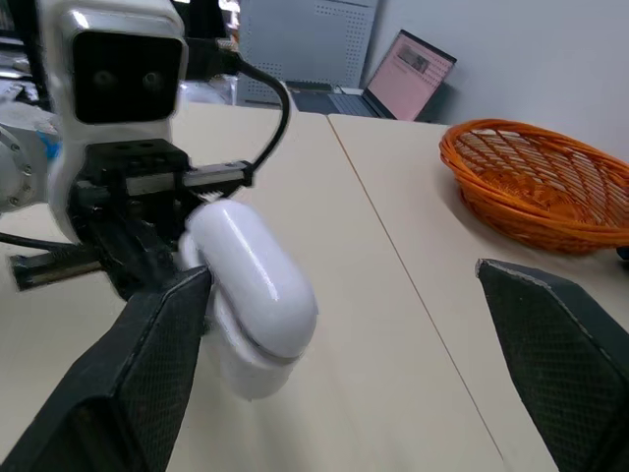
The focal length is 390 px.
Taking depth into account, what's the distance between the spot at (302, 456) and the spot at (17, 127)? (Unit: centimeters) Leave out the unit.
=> 26.2
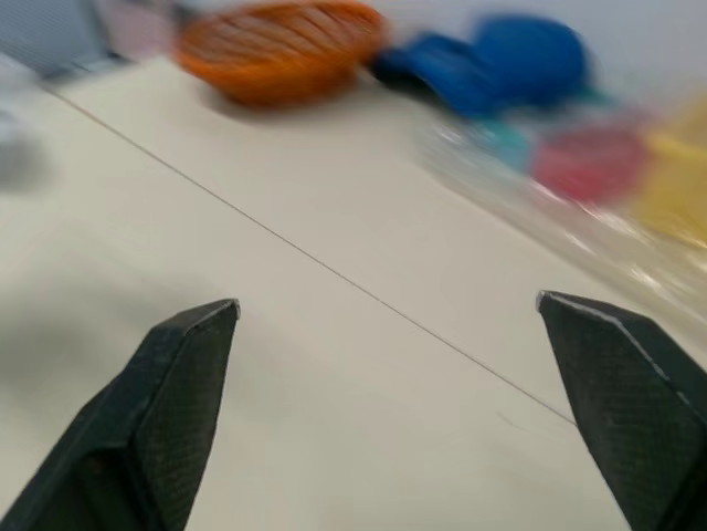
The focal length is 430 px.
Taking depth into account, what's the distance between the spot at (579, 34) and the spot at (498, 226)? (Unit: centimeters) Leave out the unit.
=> 29.4
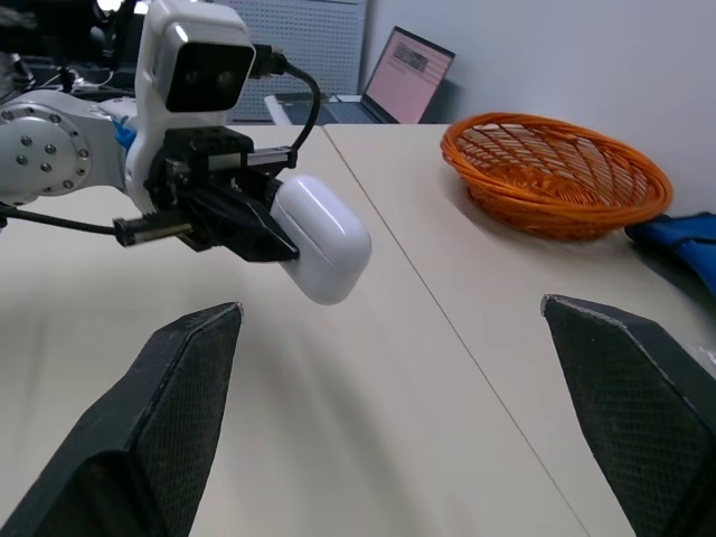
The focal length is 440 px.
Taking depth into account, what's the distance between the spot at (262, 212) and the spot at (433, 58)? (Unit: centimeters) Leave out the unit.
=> 104.2
